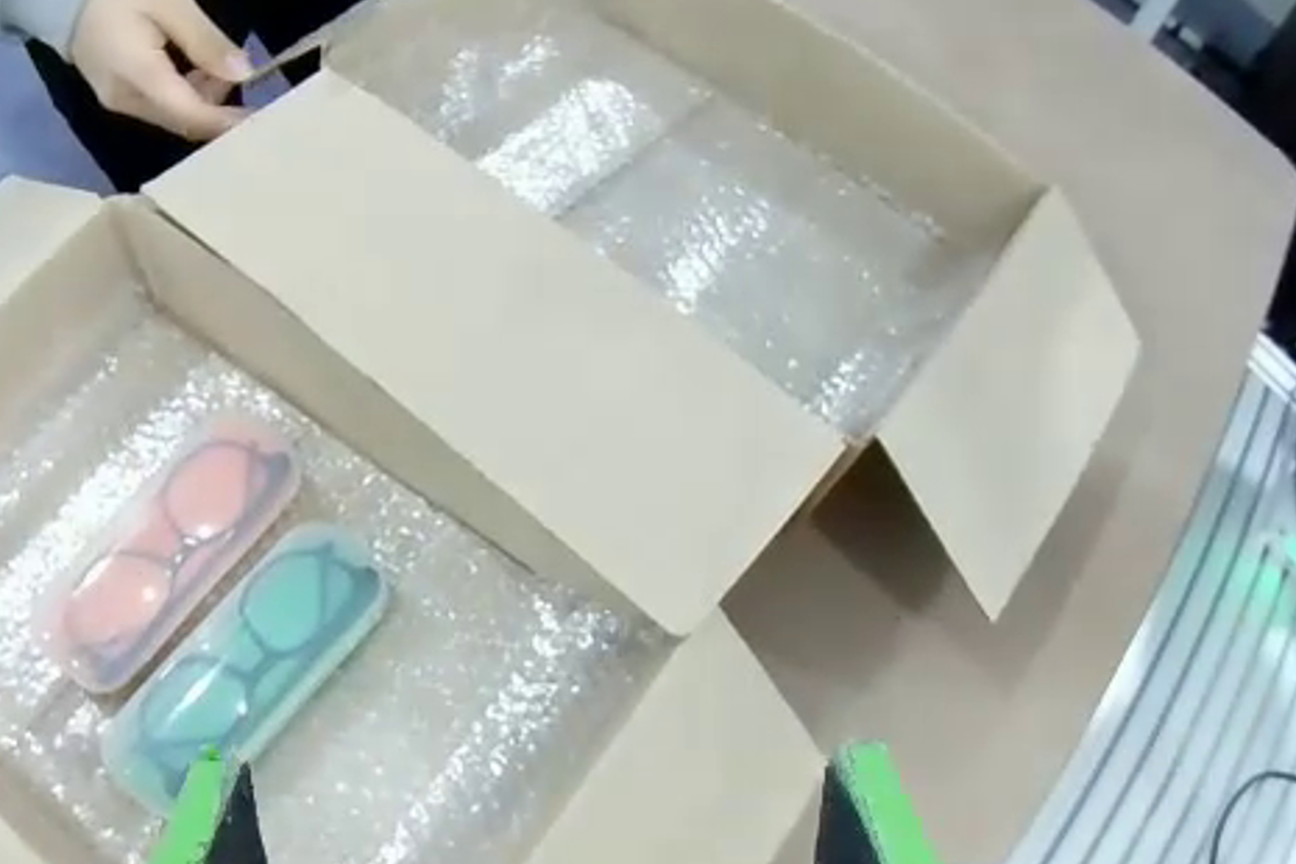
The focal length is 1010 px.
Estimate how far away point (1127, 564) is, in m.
0.541
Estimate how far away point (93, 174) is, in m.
1.755
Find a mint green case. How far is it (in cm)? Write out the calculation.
Pixel: (246, 664)
Edge pixels: (130, 794), (365, 548)
Size in the image = √((365 − 130)² + (794 − 548)²) = 340 px
Actual size ≈ 16.3 cm
Depth = focal length × actual size / size in the image = 1010 × 16.3 / 340 = 48.4 cm
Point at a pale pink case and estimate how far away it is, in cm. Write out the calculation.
Pixel: (174, 561)
Edge pixels: (67, 671), (268, 443)
Size in the image = √((268 − 67)² + (671 − 443)²) = 304 px
Actual size ≈ 16.0 cm
Depth = focal length × actual size / size in the image = 1010 × 16.0 / 304 = 53.2 cm
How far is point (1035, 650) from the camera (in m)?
0.515
